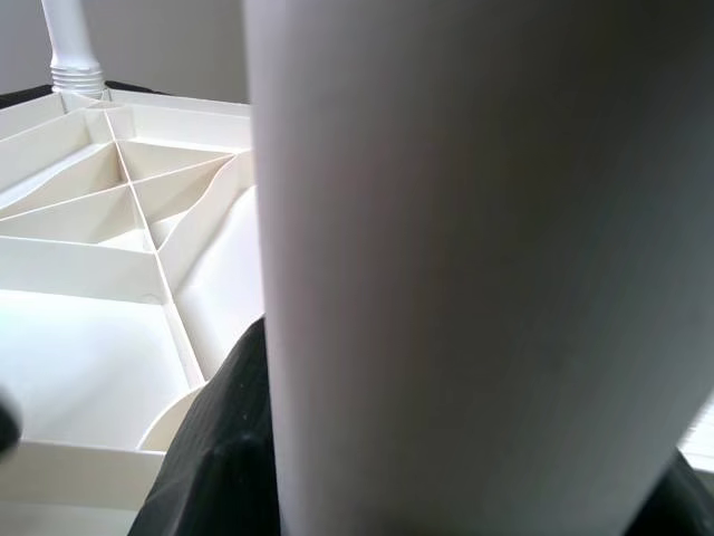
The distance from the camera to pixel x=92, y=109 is 41.3 centimetres.
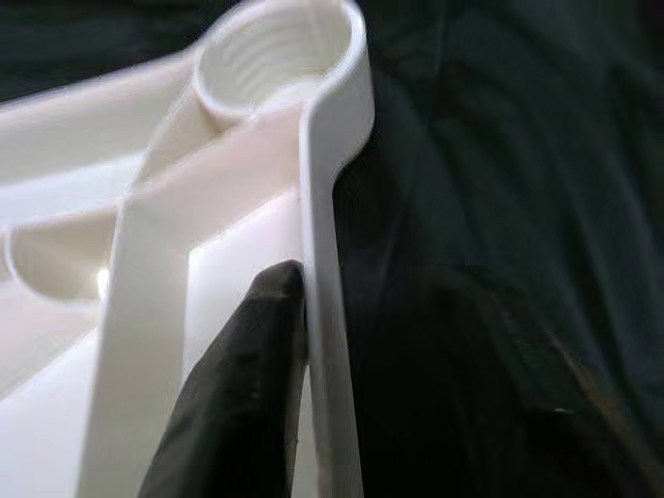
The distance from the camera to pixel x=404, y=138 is 14.7 centimetres.
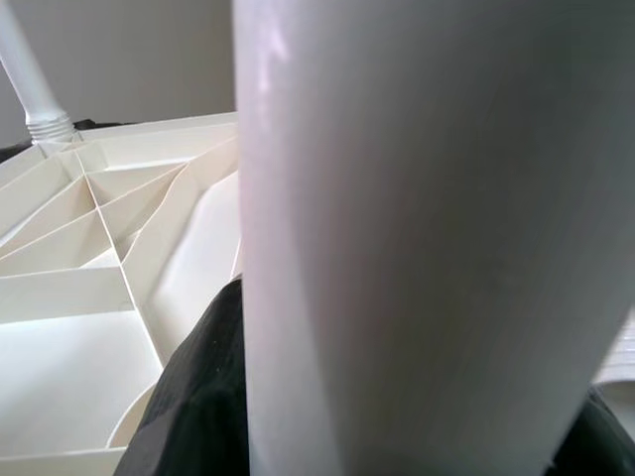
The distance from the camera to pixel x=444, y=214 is 4.7 centimetres.
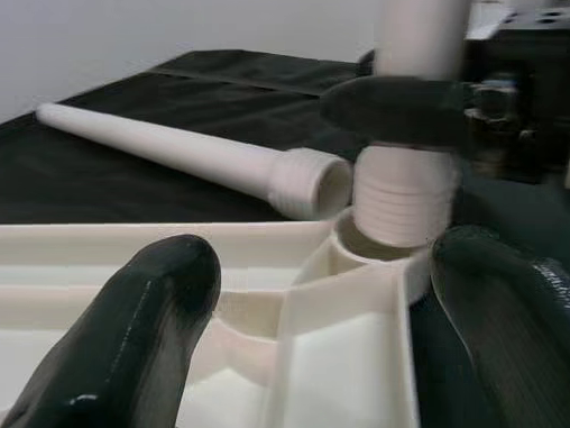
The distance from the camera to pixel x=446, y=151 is 15.7 centimetres.
